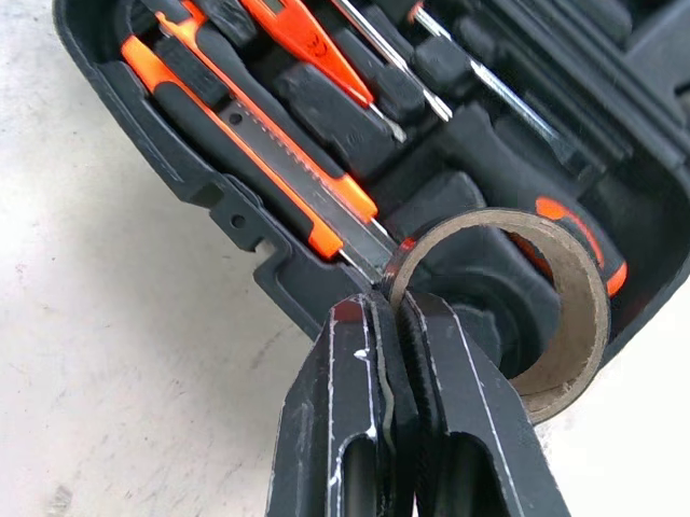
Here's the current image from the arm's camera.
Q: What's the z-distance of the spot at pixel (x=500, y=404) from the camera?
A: Roughly 6.0 centimeters from the viewpoint.
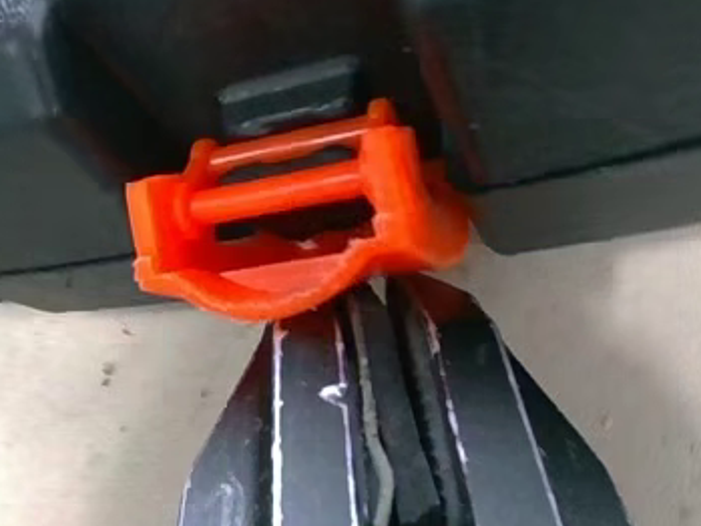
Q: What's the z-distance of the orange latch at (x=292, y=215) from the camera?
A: Roughly 7.7 centimeters from the viewpoint.
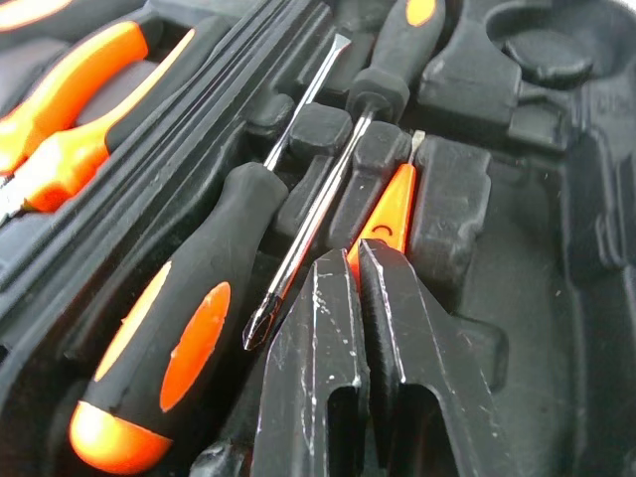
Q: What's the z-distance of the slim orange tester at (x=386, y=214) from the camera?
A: Roughly 11.2 centimeters from the viewpoint.
